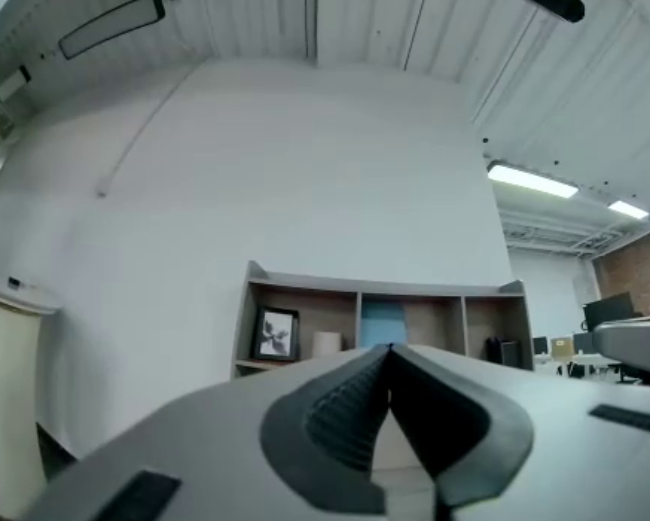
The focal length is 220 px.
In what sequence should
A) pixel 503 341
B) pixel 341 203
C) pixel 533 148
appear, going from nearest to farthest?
1. pixel 503 341
2. pixel 341 203
3. pixel 533 148

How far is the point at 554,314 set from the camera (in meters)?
2.78

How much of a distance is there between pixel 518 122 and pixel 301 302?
2.32 meters

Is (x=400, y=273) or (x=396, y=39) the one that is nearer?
(x=400, y=273)

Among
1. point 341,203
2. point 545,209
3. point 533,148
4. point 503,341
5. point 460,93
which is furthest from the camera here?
point 545,209

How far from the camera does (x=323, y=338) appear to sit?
2.002 feet

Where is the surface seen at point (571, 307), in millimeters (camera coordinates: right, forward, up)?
(4730, 2745, -1145)

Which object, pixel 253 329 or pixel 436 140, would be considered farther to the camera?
pixel 436 140

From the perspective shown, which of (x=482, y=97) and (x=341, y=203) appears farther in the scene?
(x=482, y=97)

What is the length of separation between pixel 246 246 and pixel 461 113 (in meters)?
1.46

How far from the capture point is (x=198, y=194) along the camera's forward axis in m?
0.92

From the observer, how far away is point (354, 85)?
115.8cm

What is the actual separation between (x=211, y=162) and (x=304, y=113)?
52.7 cm

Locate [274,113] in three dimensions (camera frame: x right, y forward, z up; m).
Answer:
(-0.305, 1.073, 0.764)

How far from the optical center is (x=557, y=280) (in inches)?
116.66

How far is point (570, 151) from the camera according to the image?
1.30 meters

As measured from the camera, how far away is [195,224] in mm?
875

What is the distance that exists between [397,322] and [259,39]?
80.88 inches

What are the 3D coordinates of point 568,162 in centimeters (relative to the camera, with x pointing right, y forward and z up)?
(272.3, 143.4, 107.5)

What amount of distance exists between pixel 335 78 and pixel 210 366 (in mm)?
1641

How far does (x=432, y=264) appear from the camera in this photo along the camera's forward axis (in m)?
0.76

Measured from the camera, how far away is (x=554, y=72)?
76.1 centimetres

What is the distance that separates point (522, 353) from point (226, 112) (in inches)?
69.28
